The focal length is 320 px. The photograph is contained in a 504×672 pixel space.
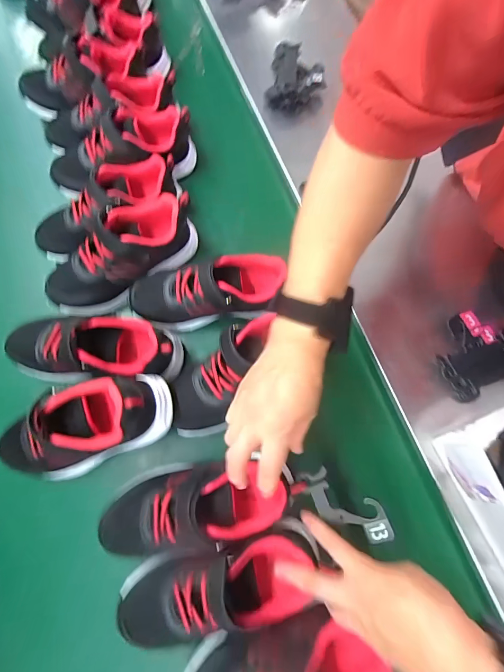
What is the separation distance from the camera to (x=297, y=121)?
52.6 cm

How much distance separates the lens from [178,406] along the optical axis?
0.373m

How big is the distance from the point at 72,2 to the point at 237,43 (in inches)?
11.30

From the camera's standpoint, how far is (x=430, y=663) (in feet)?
0.681

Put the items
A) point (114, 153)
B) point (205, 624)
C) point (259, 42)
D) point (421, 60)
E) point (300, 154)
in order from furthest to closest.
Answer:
point (259, 42), point (300, 154), point (114, 153), point (205, 624), point (421, 60)

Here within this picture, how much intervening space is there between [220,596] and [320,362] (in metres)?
0.234

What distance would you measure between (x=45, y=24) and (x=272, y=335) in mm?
746

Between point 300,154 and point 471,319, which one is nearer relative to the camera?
point 471,319

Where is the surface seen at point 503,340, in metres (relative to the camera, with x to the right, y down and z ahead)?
(0.312, 0.006, 0.392)

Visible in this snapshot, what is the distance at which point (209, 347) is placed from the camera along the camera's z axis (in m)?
0.439

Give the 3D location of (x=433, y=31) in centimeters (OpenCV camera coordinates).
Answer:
(9.9, -16.7, 17.3)

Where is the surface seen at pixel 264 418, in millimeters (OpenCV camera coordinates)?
(11, 70, 268)

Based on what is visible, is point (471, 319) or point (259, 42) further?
point (259, 42)

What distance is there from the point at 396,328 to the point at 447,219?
0.245m

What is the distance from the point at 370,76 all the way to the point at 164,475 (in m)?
0.412

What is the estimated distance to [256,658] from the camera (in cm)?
29.8

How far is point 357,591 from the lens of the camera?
259mm

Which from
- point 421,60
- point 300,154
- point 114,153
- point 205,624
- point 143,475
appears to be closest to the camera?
point 421,60

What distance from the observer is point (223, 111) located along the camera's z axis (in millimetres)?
552

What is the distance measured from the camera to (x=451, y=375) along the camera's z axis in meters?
0.375

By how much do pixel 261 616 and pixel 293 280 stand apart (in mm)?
309

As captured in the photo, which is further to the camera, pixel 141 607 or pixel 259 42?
pixel 259 42

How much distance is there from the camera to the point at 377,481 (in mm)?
416
